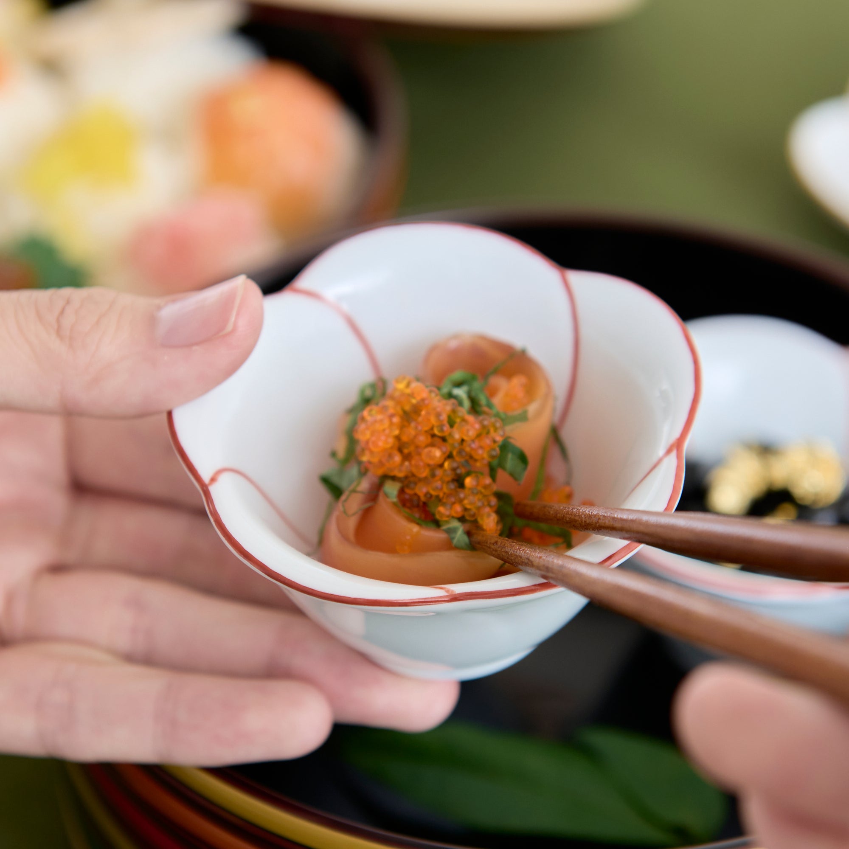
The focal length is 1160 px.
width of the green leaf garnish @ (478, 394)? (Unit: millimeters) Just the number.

12

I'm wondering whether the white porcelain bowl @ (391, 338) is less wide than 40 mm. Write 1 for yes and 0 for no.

0

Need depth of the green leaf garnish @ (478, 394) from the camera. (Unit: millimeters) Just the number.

175

